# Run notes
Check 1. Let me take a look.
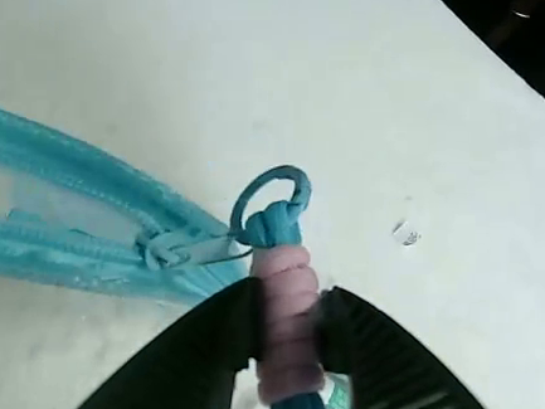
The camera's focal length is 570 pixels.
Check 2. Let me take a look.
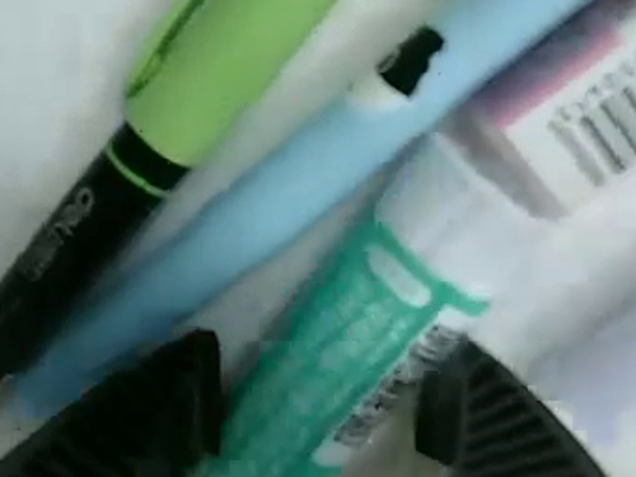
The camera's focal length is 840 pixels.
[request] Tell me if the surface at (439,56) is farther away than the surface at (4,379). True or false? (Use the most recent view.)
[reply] false
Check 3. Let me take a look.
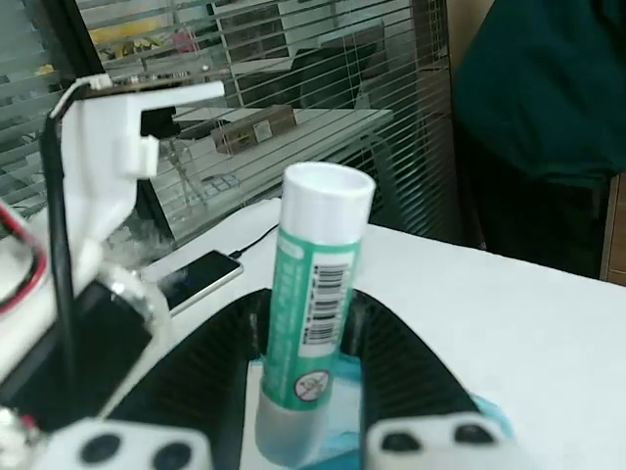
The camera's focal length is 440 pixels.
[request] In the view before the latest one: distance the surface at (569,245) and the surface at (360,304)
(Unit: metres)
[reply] approximately 0.037 meters
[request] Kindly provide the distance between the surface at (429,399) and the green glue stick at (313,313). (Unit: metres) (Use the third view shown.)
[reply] approximately 0.040 meters
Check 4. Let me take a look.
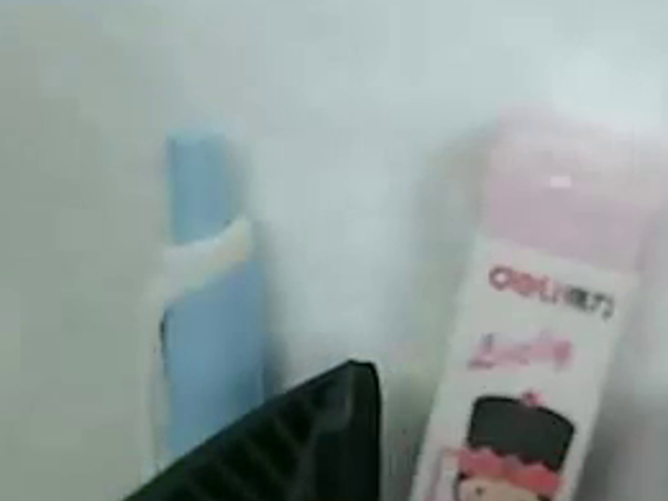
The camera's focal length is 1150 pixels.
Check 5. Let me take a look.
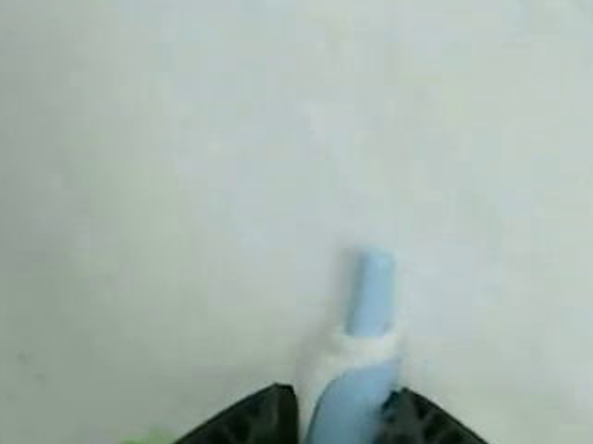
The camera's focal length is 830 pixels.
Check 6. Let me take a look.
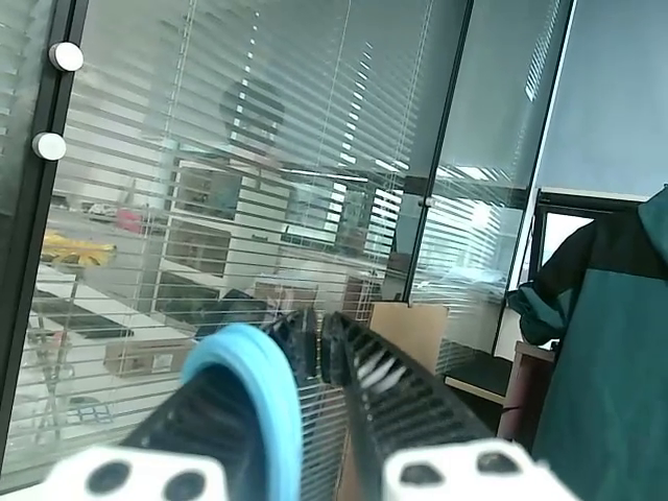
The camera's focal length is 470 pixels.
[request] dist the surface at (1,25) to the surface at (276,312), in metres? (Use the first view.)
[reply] approximately 0.322 meters
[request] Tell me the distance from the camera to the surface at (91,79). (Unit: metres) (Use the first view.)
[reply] approximately 0.371 meters
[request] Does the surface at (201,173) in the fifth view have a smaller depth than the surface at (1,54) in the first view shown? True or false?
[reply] true
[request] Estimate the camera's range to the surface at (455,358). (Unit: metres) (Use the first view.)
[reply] approximately 0.354 meters
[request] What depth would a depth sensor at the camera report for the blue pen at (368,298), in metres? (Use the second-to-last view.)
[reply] approximately 0.137 meters
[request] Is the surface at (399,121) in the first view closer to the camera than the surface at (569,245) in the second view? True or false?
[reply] false
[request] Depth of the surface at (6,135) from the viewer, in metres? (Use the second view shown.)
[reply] approximately 0.124 meters
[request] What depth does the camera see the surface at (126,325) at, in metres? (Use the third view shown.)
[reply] approximately 0.114 meters
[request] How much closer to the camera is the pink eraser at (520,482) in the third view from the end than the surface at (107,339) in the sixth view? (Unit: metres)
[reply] 0.612 meters
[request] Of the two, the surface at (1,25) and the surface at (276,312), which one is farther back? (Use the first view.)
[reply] the surface at (1,25)
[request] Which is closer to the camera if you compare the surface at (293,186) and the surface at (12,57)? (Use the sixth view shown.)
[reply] the surface at (12,57)
